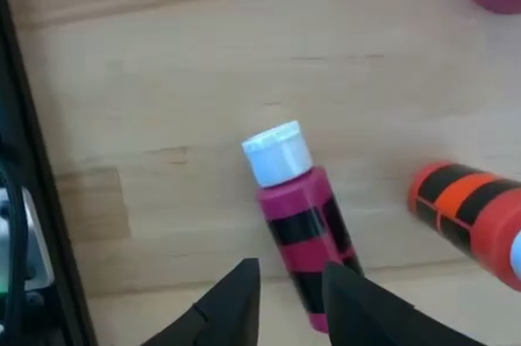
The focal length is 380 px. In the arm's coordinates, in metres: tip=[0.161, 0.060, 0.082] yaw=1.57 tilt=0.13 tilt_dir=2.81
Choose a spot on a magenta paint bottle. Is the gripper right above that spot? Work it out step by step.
Magenta paint bottle: at (298, 204)
Spot straight below the gripper: (274, 224)
Error right in the picture: about 0.010 m
Error up in the picture: about 0.009 m
Picture right, in the arm's axes = (cos(yaw), sin(yaw)) = (cos(1.57), sin(1.57)) = (0.001, 1.000)
Picture up, in the arm's axes = (-sin(yaw), cos(yaw)) = (-1.000, 0.001)
Move = error right * picture right + error up * picture up = 0.010 * (0.001, 1.000) + 0.009 * (-1.000, 0.001) = (-0.009, 0.010) m
Goal = tip + move = (0.161, 0.060) + (-0.009, 0.010) = (0.152, 0.070) m
Distance to move = sqrt((-0.009)^2 + 0.010^2) = 0.013 m
Lined up (within 0.02 m)? 0.013 < 0.02, so yes
